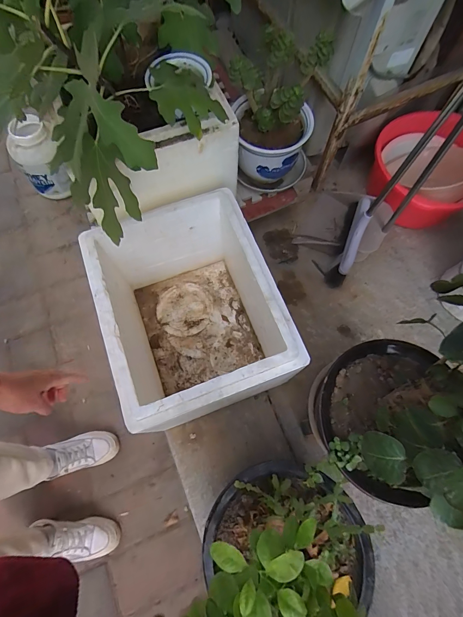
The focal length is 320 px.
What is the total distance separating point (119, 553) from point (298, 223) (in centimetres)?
113.7

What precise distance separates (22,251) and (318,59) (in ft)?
3.649

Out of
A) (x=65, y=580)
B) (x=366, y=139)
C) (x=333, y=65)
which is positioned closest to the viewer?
(x=65, y=580)

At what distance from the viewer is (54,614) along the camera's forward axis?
0.365 metres

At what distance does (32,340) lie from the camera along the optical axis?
1.110 m

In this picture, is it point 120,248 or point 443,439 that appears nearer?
point 443,439

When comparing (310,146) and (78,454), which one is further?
(310,146)

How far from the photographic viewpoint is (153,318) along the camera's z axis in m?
0.971

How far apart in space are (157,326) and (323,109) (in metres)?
0.858

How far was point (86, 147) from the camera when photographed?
47.2 cm

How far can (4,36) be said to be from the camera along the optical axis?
549 mm

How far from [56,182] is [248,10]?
0.944m

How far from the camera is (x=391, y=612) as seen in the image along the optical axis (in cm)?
74.3

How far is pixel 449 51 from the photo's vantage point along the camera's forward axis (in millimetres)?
1065

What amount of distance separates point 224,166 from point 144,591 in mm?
1131

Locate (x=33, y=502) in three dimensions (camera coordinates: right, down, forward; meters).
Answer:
(-0.564, 0.553, 0.920)

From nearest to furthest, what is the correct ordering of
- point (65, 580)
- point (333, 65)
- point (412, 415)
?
point (65, 580) → point (412, 415) → point (333, 65)

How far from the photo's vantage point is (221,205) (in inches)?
29.84

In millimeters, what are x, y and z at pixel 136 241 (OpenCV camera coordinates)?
(-232, -163, 789)

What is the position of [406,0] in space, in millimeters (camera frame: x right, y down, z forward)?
(421, -741, 776)

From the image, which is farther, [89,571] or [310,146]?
[310,146]

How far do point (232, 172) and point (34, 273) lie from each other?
831 millimetres

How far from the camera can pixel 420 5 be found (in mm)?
810
